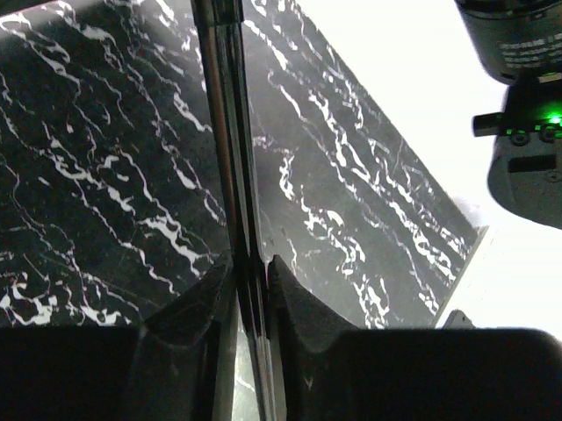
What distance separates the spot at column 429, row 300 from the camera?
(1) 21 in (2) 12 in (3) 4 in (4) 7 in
(1)
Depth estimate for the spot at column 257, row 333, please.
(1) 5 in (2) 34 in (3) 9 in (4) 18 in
(1)
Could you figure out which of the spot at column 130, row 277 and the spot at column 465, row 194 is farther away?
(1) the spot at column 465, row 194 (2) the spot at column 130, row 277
(1)
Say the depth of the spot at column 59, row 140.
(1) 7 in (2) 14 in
(2)
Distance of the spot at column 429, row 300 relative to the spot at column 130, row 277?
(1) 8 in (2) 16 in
(2)
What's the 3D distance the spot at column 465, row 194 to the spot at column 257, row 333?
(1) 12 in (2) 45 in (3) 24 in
(3)
